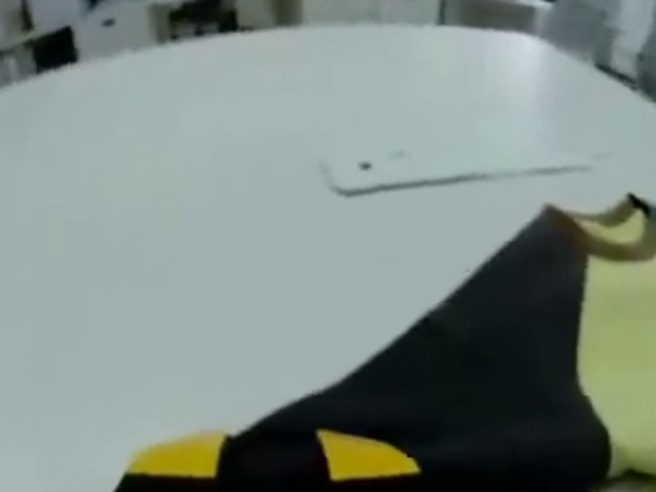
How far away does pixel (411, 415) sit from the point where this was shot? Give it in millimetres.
Approx. 162 millimetres
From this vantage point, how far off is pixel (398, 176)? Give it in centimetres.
Approx. 32 centimetres
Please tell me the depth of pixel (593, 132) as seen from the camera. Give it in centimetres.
Approx. 43 centimetres
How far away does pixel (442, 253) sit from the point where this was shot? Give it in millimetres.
Approx. 260 millimetres
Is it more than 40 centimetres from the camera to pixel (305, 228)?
Nope
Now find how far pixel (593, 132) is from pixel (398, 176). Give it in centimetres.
Approx. 32 centimetres
